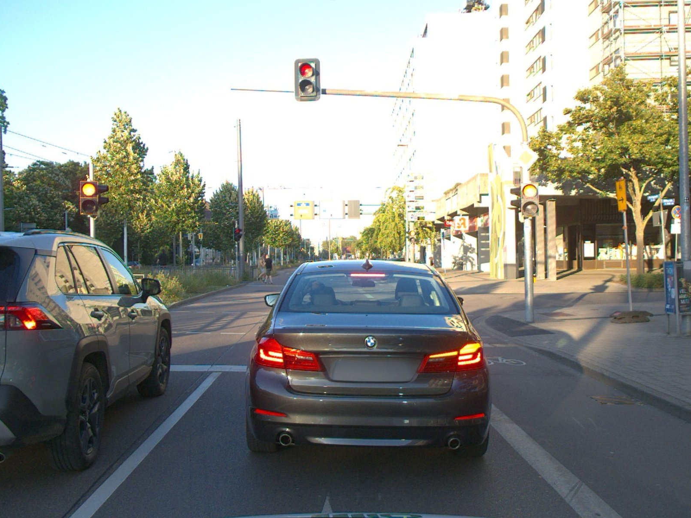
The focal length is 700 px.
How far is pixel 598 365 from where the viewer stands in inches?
374

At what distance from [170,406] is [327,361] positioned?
10.2 ft

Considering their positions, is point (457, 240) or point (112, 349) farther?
point (457, 240)

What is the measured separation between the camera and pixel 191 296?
23.9 metres

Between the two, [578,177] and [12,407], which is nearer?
[12,407]

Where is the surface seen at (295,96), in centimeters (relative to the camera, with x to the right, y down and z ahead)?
(-119, -367, 1646)

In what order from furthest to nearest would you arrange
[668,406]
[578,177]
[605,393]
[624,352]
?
1. [578,177]
2. [624,352]
3. [605,393]
4. [668,406]

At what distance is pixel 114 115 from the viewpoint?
2597cm

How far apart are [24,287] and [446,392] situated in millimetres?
2729

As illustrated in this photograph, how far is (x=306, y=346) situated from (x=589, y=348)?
767 centimetres

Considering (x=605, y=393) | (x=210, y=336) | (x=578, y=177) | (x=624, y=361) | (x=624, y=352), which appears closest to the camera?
(x=605, y=393)

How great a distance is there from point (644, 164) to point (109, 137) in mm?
23532

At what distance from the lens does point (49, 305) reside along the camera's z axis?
14.6 feet

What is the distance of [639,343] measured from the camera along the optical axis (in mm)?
11337

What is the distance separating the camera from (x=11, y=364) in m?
4.09

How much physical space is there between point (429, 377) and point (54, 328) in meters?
2.41

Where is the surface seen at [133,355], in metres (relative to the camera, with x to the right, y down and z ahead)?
(-1.89, 0.81, 6.17)

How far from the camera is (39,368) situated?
13.8 feet

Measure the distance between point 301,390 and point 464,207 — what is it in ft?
164

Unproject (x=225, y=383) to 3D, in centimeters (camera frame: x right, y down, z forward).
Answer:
(-146, 144, 845)

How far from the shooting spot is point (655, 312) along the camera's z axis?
49.5 ft

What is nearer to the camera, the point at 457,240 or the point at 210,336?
the point at 210,336

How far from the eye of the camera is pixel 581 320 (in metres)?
15.7
